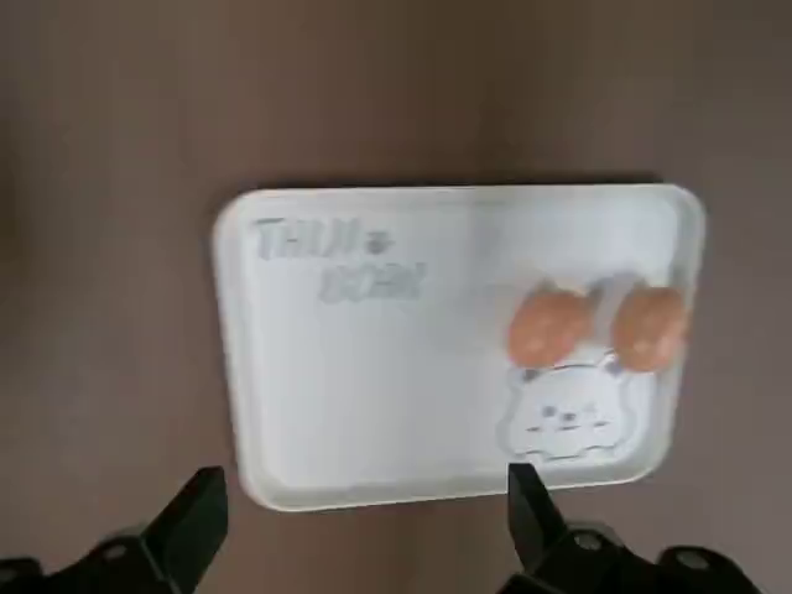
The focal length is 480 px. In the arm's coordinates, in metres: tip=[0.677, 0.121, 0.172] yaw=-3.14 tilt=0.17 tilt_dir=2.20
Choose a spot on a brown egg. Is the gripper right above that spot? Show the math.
Brown egg: pixel (650, 324)
Spot straight below the gripper: (359, 320)
Error right in the image ≈ 0.187 m
Error up in the image ≈ -0.003 m
Image right, in the arm's axes = (cos(yaw), sin(yaw)) = (cos(-3.14), sin(-3.14)) = (-1.000, -0.002)
Image up, in the arm's axes = (-sin(yaw), cos(yaw)) = (0.002, -1.000)
Move = error right × image right + error up × image up = 0.187 × (-1.000, -0.002) + (-0.003) × (0.002, -1.000) = (-0.187, 0.003) m
Target = tip + move = (0.677, 0.121) + (-0.187, 0.003) = (0.490, 0.124) m
Distance to move = √((-0.187)² + 0.003²) = 0.187 m
Lined up (within 0.02 m)? 0.187 ≥ 0.02, so no
